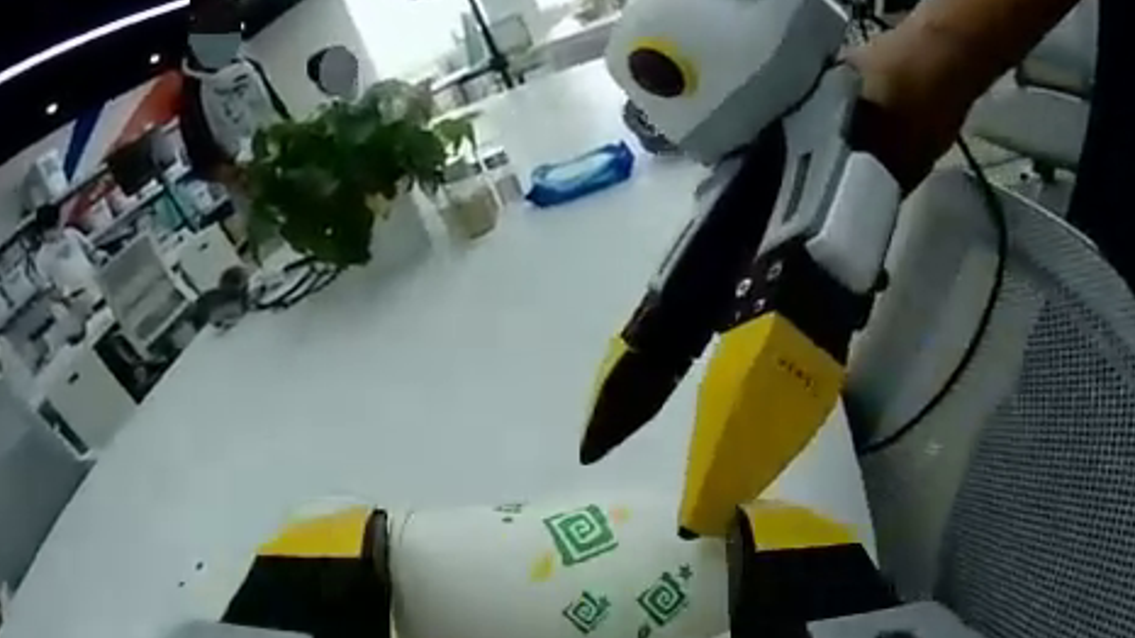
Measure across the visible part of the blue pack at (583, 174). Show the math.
Physical span: about 18.0 cm
Edge pixels: (524, 194), (635, 157)
Span in pixels = sqrt((635 - 524)^2 + (194 - 157)^2) = 117 px
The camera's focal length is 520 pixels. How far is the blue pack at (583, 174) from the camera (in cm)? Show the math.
Depth = focal length * physical span / span in pixels = 520 * 18.0 / 117 = 80.0 cm
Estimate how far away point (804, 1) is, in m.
0.139
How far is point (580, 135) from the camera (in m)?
1.038
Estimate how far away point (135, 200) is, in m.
3.934
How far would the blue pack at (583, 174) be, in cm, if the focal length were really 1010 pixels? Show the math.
Depth = focal length * physical span / span in pixels = 1010 * 18.0 / 117 = 155.4 cm
